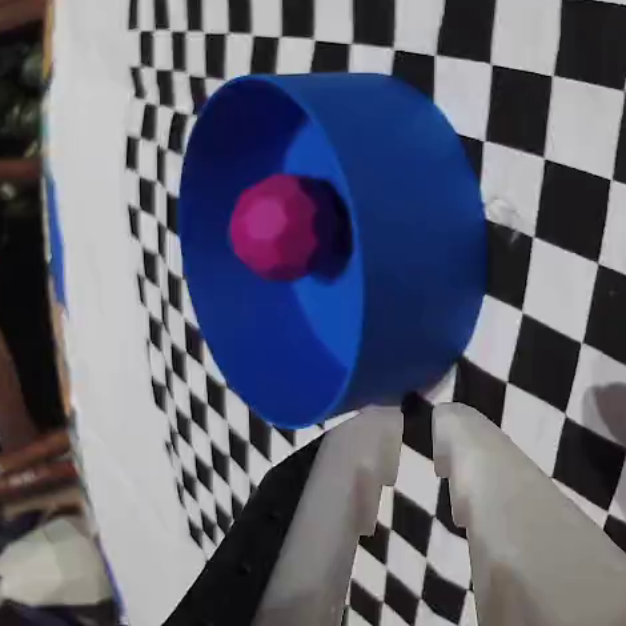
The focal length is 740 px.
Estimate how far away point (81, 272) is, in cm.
51.6
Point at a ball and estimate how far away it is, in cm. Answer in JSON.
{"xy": [279, 228], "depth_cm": 21.3}
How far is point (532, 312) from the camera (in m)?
0.180
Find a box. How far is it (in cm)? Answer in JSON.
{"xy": [421, 239], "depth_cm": 17.1}
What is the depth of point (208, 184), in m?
0.238
